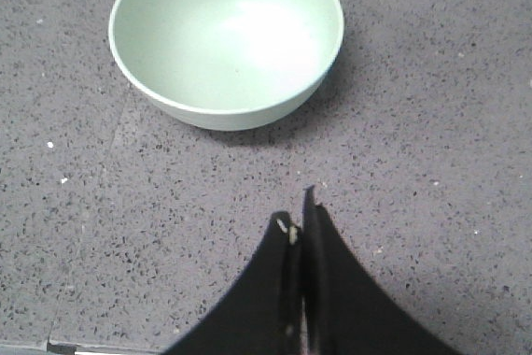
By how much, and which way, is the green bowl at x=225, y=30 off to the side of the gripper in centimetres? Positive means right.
-5.2

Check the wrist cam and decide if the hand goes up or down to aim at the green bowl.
up

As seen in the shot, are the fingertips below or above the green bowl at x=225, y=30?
below

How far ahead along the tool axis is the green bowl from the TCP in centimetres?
23.2

